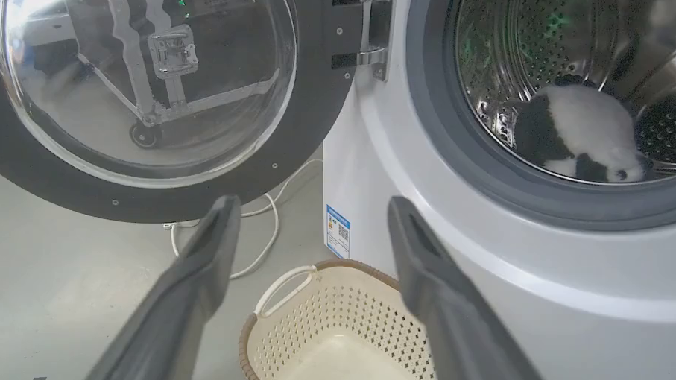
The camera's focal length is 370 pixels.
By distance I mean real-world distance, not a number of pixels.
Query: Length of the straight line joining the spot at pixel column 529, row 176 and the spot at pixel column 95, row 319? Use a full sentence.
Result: The Euclidean distance from the spot at pixel column 529, row 176 to the spot at pixel column 95, row 319 measures 75.0 cm.
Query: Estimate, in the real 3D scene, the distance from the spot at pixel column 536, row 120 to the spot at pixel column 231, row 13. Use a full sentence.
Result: The spot at pixel column 536, row 120 and the spot at pixel column 231, row 13 are 46.0 cm apart.
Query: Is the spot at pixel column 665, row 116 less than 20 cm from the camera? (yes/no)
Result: No.
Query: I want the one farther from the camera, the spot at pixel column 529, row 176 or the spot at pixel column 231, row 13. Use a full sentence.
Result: Of the pair the spot at pixel column 529, row 176 and the spot at pixel column 231, row 13, the one farther out is the spot at pixel column 529, row 176.
